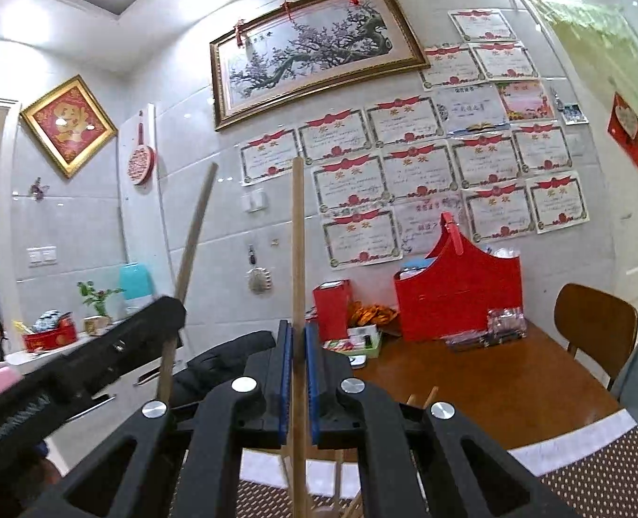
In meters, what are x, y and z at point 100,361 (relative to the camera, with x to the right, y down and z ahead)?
(-0.071, 0.034, 0.071)

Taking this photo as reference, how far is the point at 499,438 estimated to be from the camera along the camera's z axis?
329 millimetres

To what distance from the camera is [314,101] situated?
1067mm

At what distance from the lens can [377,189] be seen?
3.405 feet

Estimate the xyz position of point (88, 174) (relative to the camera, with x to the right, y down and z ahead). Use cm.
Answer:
(-128.7, -47.8, 120.2)

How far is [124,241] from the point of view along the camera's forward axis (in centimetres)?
143.0

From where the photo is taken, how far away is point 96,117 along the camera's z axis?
3.999ft

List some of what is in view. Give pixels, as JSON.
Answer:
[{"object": "brown chair", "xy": [595, 327]}, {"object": "brown dotted tablecloth", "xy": [598, 478]}]

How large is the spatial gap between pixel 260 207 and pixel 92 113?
129.6 centimetres

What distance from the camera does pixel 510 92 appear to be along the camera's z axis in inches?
32.41

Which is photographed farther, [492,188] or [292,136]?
[292,136]

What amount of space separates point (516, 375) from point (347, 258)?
73.6 cm

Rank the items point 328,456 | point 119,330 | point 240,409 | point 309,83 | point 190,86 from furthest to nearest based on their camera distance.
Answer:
1. point 190,86
2. point 309,83
3. point 328,456
4. point 119,330
5. point 240,409

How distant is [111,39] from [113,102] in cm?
45.9

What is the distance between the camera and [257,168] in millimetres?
1172

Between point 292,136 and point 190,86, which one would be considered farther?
point 190,86

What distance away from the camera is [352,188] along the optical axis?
106.4 centimetres

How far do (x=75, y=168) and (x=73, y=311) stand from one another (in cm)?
77.1
